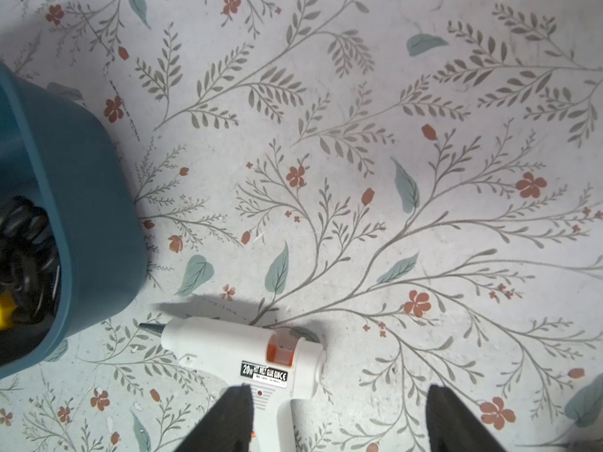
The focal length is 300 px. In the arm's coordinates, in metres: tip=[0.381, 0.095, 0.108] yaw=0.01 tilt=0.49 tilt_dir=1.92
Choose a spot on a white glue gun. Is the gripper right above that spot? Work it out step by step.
White glue gun: pixel (263, 358)
Spot straight below the gripper: (366, 320)
Offset right in the picture ≈ -0.059 m
Offset up in the picture ≈ -0.018 m
Picture right, in the arm's axes = (cos(yaw), sin(yaw)) = (cos(0.01), sin(0.01)) = (1.000, 0.010)
Picture up, in the arm's axes = (-sin(yaw), cos(yaw)) = (-0.010, 1.000)
Move = offset right * picture right + offset up * picture up = -0.059 * (1.000, 0.010) + (-0.018) * (-0.010, 1.000) = (-0.059, -0.019) m
Target = tip + move = (0.381, 0.095) + (-0.059, -0.019) = (0.322, 0.076) m
Length of the move = sqrt((-0.059)^2 + (-0.019)^2) = 0.062 m
Lined up (within 0.02 m)? 0.062 >= 0.02, so no
